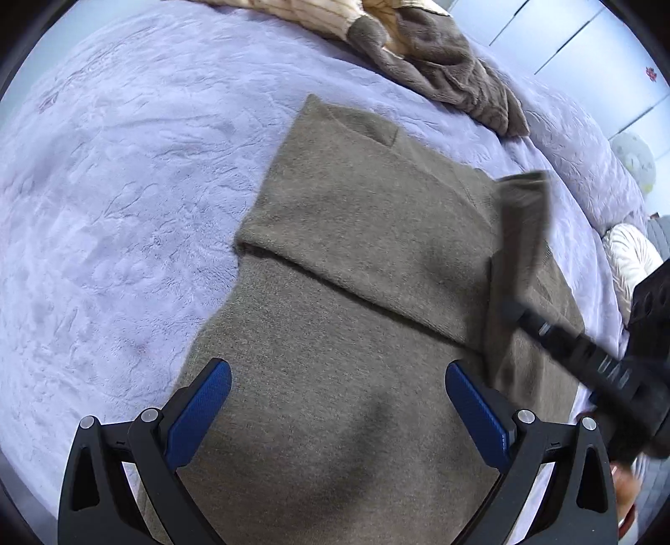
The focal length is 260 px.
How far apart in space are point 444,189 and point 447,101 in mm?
190

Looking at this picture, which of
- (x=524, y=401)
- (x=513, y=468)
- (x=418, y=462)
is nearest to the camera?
(x=513, y=468)

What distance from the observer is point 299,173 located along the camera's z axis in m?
0.187

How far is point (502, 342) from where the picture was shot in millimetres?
172

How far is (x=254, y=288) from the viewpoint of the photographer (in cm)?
15.5

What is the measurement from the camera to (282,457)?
131mm

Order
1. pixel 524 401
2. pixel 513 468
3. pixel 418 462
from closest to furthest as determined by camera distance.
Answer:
1. pixel 513 468
2. pixel 418 462
3. pixel 524 401

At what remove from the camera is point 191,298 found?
14.4 centimetres

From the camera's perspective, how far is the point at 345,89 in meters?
0.225

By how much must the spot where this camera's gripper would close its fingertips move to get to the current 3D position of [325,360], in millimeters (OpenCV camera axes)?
(-6, 11, 25)

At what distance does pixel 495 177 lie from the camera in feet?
0.884

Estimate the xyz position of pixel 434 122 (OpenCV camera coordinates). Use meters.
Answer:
(0.122, -0.204, 0.259)

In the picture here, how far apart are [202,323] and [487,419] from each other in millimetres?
153

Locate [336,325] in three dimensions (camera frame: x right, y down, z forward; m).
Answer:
(0.001, 0.025, 0.164)

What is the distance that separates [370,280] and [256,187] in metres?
0.107

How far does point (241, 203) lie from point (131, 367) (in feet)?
0.441

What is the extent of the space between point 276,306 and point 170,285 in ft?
0.234

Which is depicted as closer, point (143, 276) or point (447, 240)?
point (143, 276)

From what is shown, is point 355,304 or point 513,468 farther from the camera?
point 355,304

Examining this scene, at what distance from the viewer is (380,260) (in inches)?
7.29

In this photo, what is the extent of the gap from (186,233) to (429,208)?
19.7 centimetres

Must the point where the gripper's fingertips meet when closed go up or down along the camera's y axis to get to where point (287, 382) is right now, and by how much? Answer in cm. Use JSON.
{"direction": "down", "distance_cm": 2.3}

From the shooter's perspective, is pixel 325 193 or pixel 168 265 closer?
pixel 168 265

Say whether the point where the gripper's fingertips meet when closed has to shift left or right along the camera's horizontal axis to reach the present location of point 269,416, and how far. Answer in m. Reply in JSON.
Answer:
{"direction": "left", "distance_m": 0.039}

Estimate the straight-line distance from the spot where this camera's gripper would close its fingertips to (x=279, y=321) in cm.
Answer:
4.4

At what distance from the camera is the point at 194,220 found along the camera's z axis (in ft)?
0.509

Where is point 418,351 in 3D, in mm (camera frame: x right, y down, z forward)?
(60, 47, 175)
